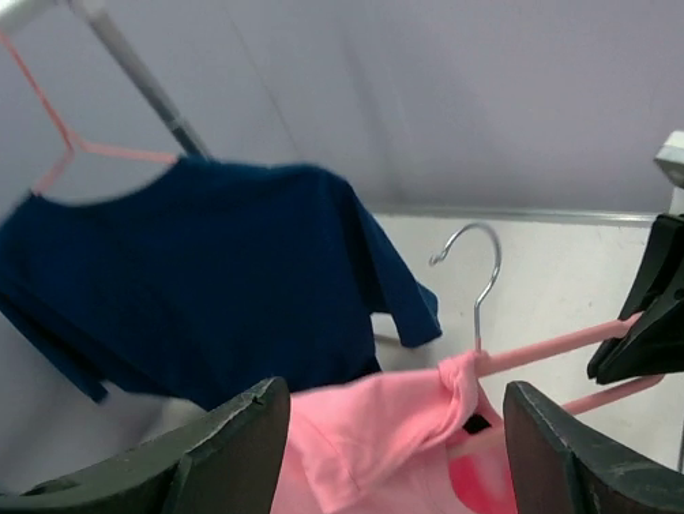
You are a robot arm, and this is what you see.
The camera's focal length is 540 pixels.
How far from the camera would you say the gathered fabric located at <384, 465> is, in mm?
294 mm
Looking down from my wrist, is the gathered fabric located at <384, 465> off to my left? Answer yes or no.
yes
